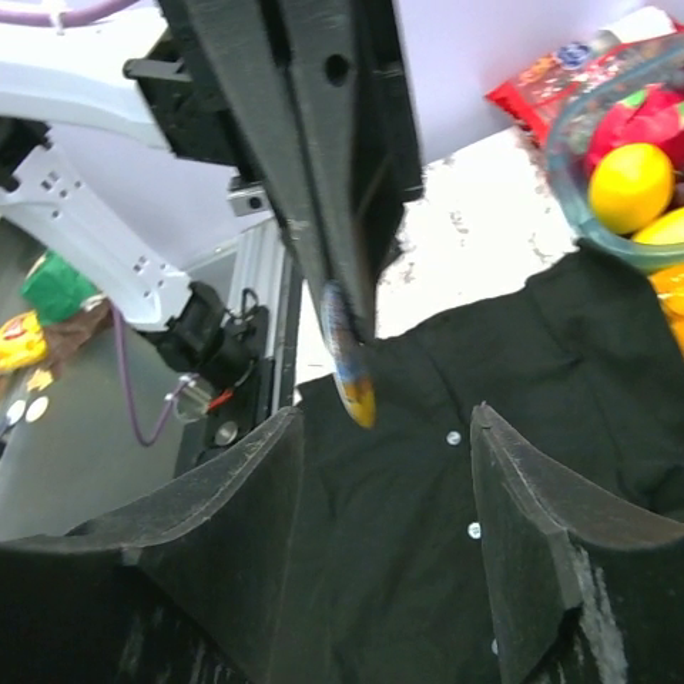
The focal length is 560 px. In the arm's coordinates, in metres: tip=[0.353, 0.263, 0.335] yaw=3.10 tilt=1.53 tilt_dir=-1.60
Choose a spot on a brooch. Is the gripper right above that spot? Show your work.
Brooch: pixel (349, 374)
Spot straight below the gripper: (588, 630)
Error right in the image ~ -0.007 m
Error up in the image ~ 0.011 m
Image right, in the arm's axes = (cos(yaw), sin(yaw)) = (cos(3.10), sin(3.10)) = (-0.999, 0.042)
Image up, in the arm's axes = (-sin(yaw), cos(yaw)) = (-0.042, -0.999)
Move = error right * image right + error up * image up = -0.007 * (-0.999, 0.042) + 0.011 * (-0.042, -0.999) = (0.007, -0.011) m
Goal = tip + move = (0.353, 0.263) + (0.007, -0.011) = (0.360, 0.252) m
Length of the move = sqrt(0.007**2 + (-0.011)**2) = 0.013 m
Lined up (within 0.02 m)? 0.013 < 0.02, so yes
